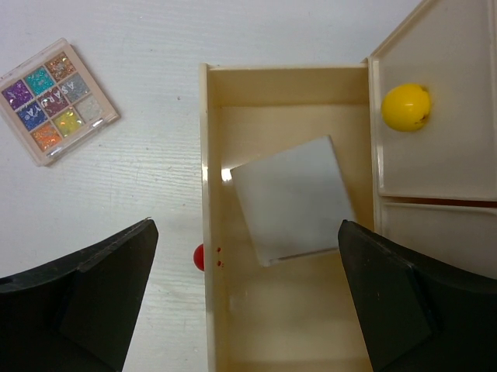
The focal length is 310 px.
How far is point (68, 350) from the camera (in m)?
0.079
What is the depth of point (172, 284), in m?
0.234
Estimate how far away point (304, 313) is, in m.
0.227
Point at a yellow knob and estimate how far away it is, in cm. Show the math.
Location: (406, 105)
Opposite edges: (381, 107), (429, 107)
Apparent size = 429 - 381 = 48 px
Real size: about 1.9 cm
Depth = focal length * real size / apparent size = 310 * 1.9 / 48 = 12.3 cm
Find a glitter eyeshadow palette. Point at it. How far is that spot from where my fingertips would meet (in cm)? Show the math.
Where the fingertips would meet: pixel (245, 227), depth: about 14.9 cm
Glitter eyeshadow palette: pixel (54, 105), depth: about 23.2 cm
Ahead = object depth - fingertip depth = 23.2 - 14.9 = 8.3 cm
Right of the fingertips: about -14.6 cm
Down from the fingertips: about -8.2 cm
Distance = sqrt(ahead^2 + right^2 + down^2) = sqrt(8.3^2 + (-14.6)^2 + (-8.2)^2) = 18.7 cm
